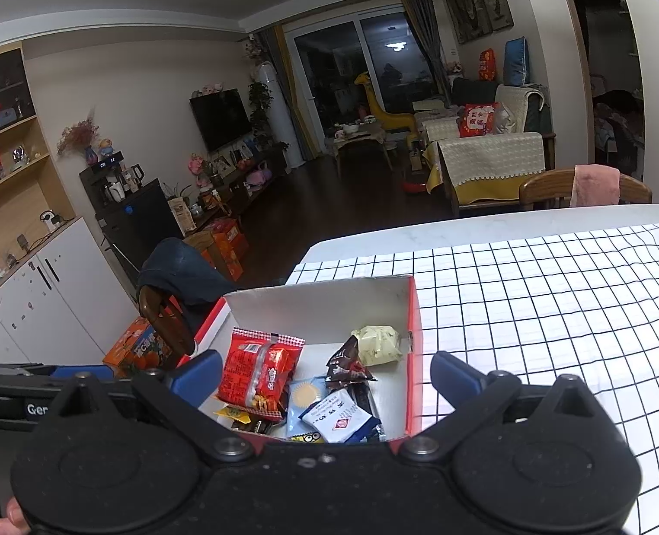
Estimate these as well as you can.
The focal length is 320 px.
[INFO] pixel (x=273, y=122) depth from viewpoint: 438 centimeters
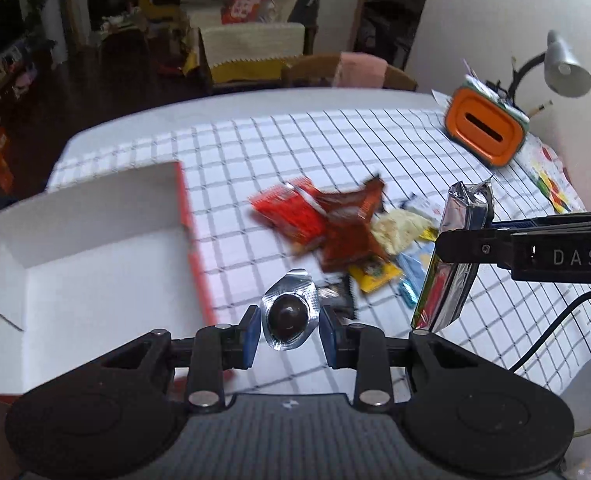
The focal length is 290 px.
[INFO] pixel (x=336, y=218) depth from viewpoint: 32 centimeters
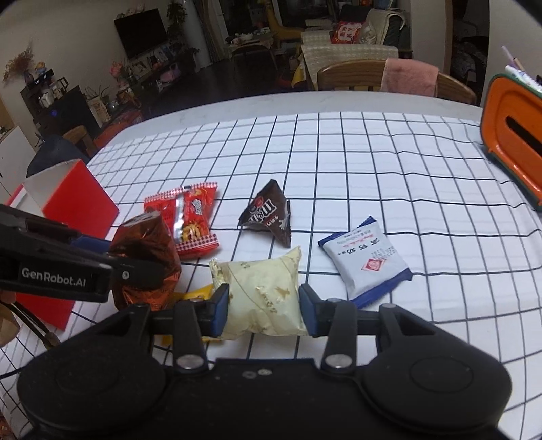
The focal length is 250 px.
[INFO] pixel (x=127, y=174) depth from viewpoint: 42 centimeters
